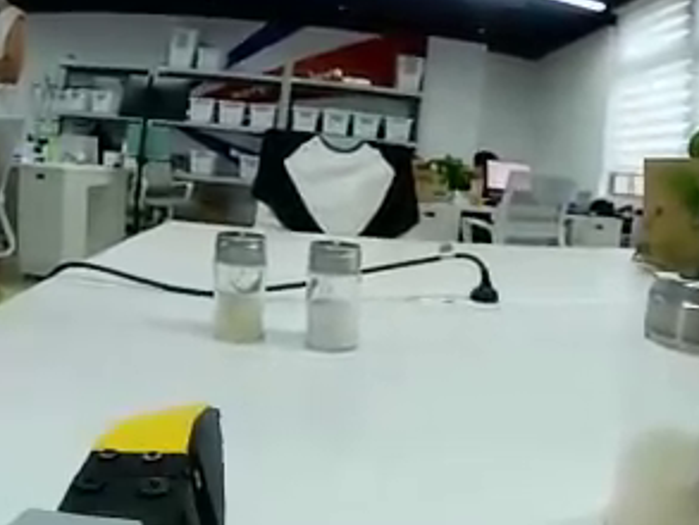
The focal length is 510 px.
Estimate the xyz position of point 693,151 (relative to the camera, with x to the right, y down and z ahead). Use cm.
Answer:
(73.8, -22.8, 88.5)

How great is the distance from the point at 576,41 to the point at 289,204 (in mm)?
4299

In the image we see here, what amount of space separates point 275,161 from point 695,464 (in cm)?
127.1

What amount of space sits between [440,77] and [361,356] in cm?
504.4

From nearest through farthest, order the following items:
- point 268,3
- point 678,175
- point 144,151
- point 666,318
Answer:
point 666,318
point 678,175
point 144,151
point 268,3

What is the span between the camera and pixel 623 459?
175mm

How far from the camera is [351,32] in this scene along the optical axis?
192.49 inches

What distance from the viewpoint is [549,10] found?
166.54 inches

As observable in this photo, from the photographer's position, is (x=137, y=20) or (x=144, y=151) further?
(x=137, y=20)

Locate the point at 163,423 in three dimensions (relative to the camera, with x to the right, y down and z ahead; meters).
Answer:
(-0.044, 0.037, 0.106)

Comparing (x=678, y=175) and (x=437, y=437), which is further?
(x=678, y=175)

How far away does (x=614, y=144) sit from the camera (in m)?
3.716

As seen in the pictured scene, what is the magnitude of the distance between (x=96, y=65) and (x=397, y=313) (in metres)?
5.491

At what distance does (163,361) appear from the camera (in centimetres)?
36.1

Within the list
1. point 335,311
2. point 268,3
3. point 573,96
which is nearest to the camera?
point 335,311

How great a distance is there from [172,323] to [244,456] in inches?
9.17

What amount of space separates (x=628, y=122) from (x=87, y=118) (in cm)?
532.4

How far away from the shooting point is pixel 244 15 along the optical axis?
15.618 feet

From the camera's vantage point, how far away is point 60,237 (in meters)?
2.875

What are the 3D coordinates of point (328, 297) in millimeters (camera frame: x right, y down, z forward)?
(-18, 28, 415)

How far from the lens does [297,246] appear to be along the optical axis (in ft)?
3.184

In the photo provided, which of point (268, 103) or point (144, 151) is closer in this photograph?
point (144, 151)

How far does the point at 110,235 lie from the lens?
3.790 metres
